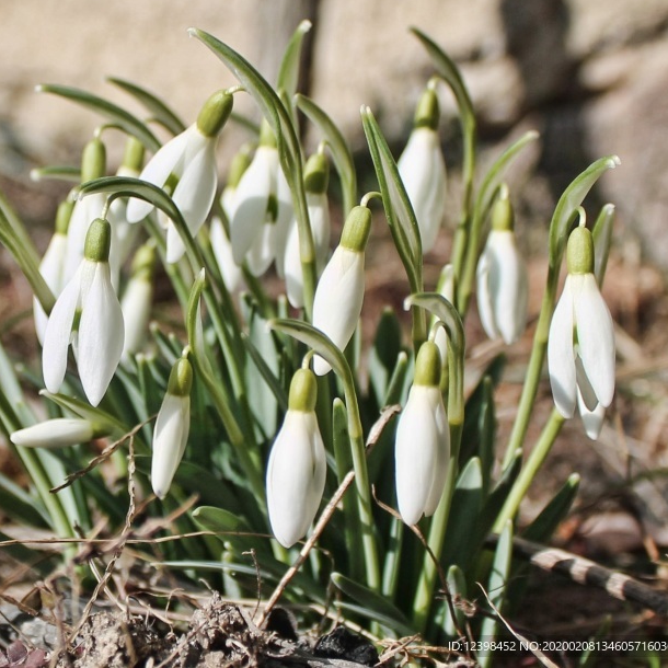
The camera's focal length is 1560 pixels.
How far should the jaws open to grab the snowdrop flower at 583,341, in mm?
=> 10 mm.
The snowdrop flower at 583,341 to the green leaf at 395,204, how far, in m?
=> 0.037 m.
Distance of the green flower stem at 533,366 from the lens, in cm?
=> 25.7 cm.
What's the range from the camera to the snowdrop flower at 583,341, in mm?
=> 233 mm.
